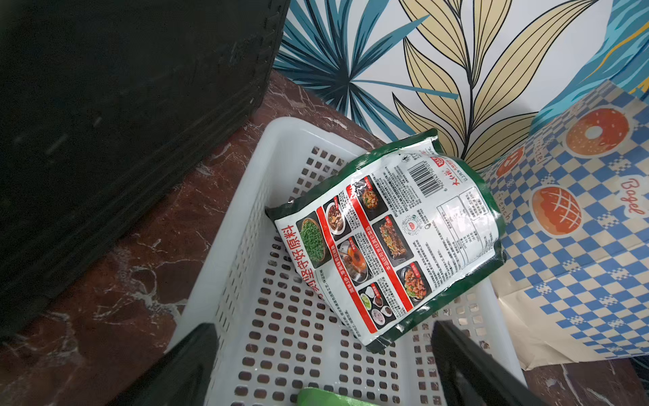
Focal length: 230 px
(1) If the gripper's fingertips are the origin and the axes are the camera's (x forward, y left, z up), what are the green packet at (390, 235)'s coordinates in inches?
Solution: (5.3, -2.7, 0.7)
